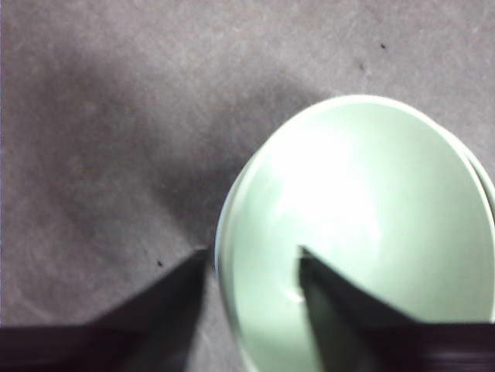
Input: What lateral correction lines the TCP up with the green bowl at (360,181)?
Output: right 6.3 cm
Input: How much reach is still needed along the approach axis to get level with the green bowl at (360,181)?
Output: 8.0 cm
